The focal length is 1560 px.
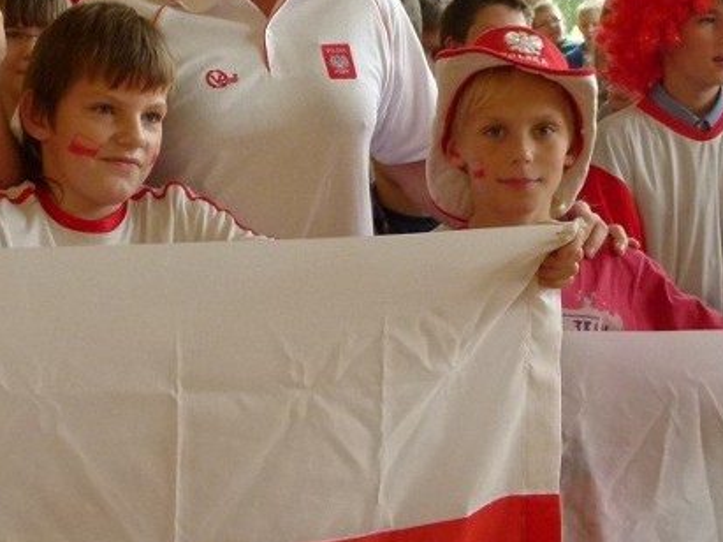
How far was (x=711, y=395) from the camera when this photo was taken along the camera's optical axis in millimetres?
2309

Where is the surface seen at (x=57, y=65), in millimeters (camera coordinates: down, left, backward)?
(-291, 433, -2197)

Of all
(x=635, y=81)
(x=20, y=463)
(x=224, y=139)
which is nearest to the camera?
(x=20, y=463)

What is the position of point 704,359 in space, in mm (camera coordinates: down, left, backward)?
(129, -500, -2298)

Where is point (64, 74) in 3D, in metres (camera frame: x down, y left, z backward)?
(-0.28, 0.42, -2.19)

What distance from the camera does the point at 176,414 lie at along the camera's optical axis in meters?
2.03

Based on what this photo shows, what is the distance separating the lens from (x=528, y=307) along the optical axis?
85.1 inches

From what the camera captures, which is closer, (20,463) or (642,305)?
(20,463)

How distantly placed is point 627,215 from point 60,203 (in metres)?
1.04

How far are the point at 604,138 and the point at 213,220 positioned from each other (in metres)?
0.90

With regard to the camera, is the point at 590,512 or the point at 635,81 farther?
the point at 635,81

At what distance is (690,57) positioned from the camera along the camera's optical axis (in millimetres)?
2953

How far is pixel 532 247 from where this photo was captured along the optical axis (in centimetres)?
214

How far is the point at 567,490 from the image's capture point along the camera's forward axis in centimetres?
230

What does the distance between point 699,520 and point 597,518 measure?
0.16 metres

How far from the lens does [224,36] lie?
7.96ft

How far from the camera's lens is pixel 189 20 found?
242 centimetres

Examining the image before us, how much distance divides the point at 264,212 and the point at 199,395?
1.50 feet

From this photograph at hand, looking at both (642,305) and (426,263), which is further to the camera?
(642,305)

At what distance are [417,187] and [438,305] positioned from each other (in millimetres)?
707

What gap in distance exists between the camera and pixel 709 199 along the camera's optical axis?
111 inches

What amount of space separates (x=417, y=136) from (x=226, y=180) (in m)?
0.44

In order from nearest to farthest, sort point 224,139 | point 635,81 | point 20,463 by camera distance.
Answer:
point 20,463 → point 224,139 → point 635,81
